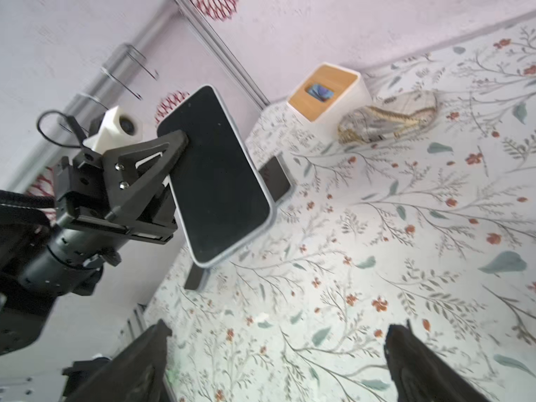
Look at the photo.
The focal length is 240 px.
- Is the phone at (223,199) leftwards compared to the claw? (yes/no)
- yes
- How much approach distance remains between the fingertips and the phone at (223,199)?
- 9.1 centimetres
